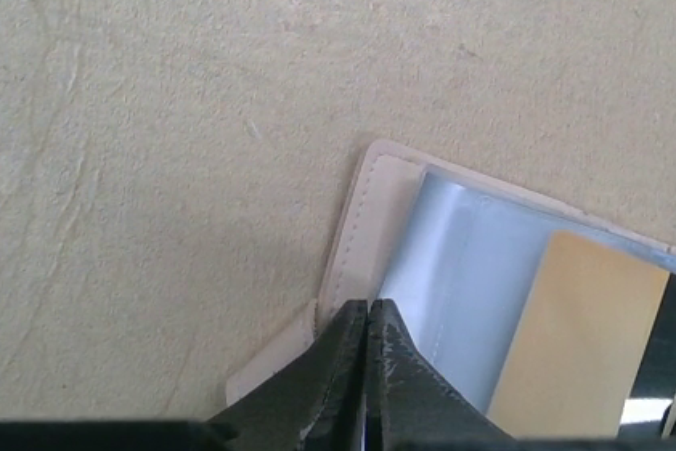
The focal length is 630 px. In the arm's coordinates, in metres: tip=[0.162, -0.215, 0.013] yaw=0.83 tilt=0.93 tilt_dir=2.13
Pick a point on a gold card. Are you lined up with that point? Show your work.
Gold card: at (578, 341)
Spot straight below the gripper: (356, 310)
Gap right in the picture ~ 0.056 m
Gap up in the picture ~ -0.008 m
Picture right, in the arm's axes = (cos(yaw), sin(yaw)) = (cos(0.83), sin(0.83)) = (0.675, 0.738)
Picture up, in the arm's axes = (-sin(yaw), cos(yaw)) = (-0.738, 0.675)
Move = gap right * picture right + gap up * picture up = 0.056 * (0.675, 0.738) + (-0.008) * (-0.738, 0.675) = (0.044, 0.036) m
Goal = tip + move = (0.162, -0.215) + (0.044, 0.036) = (0.206, -0.179) m
Length of the move = sqrt(0.044**2 + 0.036**2) = 0.057 m
Lined up (within 0.02 m)? 0.057 >= 0.02, so no
